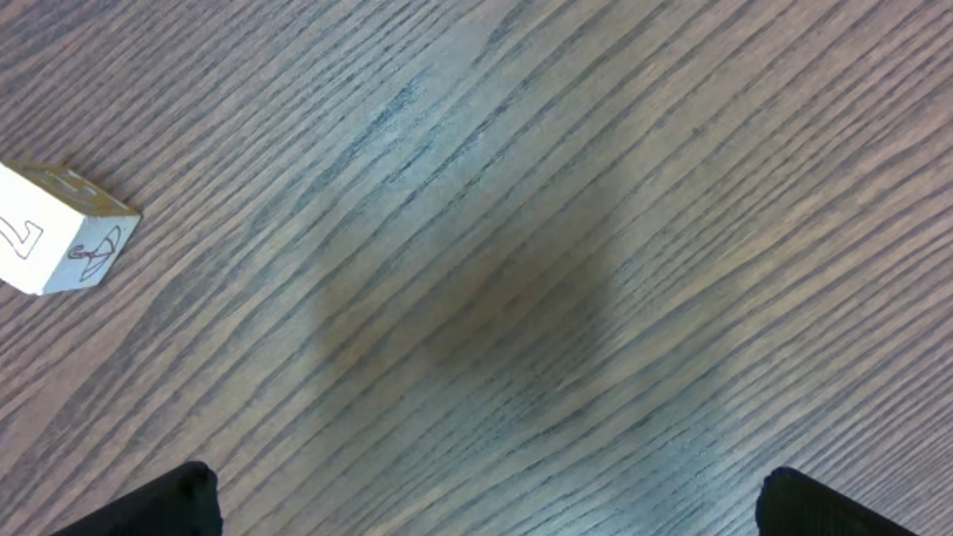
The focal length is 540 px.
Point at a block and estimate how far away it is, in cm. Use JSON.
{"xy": [53, 226], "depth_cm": 16.0}
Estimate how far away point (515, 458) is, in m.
0.210
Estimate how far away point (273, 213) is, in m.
0.191
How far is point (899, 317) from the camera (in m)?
0.208
